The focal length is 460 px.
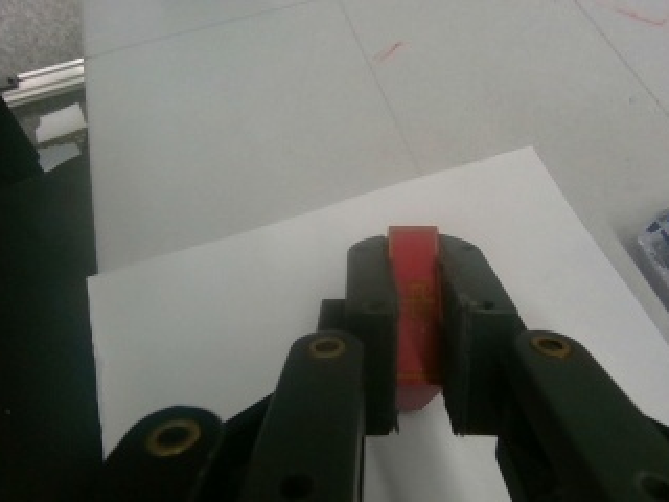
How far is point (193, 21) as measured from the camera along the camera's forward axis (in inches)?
7.63

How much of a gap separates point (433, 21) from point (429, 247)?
125mm

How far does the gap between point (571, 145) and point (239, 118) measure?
11.8 centimetres

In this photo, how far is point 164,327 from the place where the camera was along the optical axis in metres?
0.137

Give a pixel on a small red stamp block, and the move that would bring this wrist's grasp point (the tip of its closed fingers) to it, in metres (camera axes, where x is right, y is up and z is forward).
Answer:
[412,304], offset (-0.001, -0.005, -0.019)

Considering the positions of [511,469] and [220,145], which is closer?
[511,469]

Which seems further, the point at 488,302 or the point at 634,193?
the point at 634,193

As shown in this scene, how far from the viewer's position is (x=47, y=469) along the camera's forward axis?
125 mm

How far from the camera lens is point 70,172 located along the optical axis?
0.846 feet

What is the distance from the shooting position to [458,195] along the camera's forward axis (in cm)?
14.6

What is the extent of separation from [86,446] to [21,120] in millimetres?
1182

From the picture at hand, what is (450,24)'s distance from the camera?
0.180 m

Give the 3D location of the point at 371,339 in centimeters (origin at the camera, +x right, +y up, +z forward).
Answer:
(0.6, -1.5, 7.7)

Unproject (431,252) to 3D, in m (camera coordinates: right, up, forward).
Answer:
(0.022, 0.000, 0.099)

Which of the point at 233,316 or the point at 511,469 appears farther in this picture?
the point at 233,316

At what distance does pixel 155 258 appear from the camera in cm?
14.6

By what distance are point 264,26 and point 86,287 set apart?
0.400 feet

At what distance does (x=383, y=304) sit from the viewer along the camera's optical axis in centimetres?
7.9
